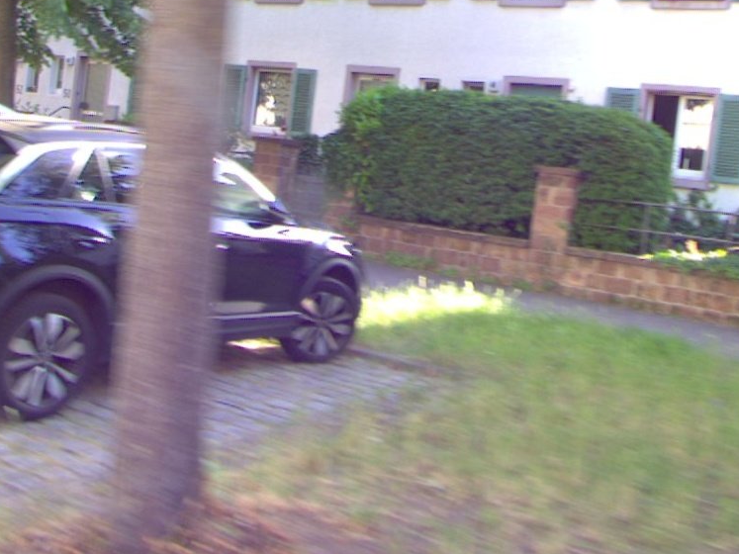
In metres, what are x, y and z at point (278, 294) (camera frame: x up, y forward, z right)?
(-0.11, 6.89, -0.63)

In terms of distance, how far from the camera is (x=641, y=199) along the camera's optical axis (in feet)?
39.8

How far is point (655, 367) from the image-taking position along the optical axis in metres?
7.68

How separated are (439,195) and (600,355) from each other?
572cm

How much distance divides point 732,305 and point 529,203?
2.87m

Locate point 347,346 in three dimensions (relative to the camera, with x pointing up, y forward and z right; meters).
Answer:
(-0.51, 7.53, -0.16)

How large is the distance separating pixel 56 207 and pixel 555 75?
1272cm

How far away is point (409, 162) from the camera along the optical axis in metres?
13.6

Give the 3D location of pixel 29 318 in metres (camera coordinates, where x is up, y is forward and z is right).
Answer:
(-0.19, 5.11, -1.73)

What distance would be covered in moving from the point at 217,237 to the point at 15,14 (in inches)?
441

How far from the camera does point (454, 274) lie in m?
13.1

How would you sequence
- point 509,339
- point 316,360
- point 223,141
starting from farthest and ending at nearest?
point 509,339 → point 316,360 → point 223,141

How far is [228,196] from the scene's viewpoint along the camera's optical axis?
2852 mm

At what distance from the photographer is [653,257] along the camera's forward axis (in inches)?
461

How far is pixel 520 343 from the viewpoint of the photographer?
8.14 m

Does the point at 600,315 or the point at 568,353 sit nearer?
the point at 568,353

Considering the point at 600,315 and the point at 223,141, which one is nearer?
the point at 223,141

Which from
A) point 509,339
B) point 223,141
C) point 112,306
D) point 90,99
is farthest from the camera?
point 90,99

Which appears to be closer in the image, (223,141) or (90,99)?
(223,141)

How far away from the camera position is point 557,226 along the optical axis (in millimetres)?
12420

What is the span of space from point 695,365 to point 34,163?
524cm

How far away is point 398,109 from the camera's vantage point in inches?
554

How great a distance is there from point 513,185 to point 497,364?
577 cm
